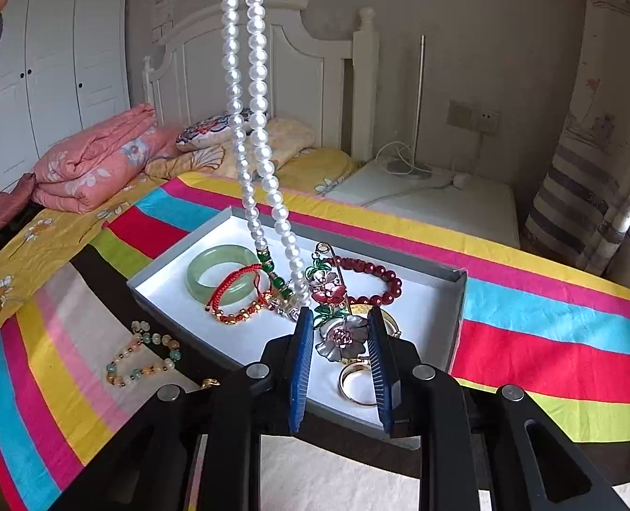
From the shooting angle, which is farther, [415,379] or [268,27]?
[268,27]

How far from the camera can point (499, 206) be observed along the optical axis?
2.345 feet

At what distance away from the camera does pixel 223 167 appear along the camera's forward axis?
0.839 meters

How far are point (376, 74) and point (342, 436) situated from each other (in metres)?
1.036

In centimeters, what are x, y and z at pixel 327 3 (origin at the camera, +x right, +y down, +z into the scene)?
(2.1, -93.0, 78.0)

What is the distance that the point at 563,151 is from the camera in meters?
0.476

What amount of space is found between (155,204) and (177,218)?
87 millimetres

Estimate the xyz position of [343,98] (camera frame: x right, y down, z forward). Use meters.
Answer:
(0.095, -0.577, 0.957)

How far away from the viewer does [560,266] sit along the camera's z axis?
0.289m

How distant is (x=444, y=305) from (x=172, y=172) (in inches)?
39.75

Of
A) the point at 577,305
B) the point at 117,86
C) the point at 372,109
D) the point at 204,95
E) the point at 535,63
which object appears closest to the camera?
the point at 577,305

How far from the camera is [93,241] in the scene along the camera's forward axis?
36.5 cm

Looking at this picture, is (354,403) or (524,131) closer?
(354,403)

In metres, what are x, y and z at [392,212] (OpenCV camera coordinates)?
(0.188, -0.106, 0.690)

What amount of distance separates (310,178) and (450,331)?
0.743 metres

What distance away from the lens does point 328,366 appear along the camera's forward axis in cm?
21.6

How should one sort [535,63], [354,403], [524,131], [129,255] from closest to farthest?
1. [354,403]
2. [129,255]
3. [535,63]
4. [524,131]

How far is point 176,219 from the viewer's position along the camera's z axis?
40.9 centimetres

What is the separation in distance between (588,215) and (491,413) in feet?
2.320

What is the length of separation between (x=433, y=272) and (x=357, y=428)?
0.554 feet

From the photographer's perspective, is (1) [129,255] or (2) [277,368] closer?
(2) [277,368]

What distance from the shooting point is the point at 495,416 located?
58mm

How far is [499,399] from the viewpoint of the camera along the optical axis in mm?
60
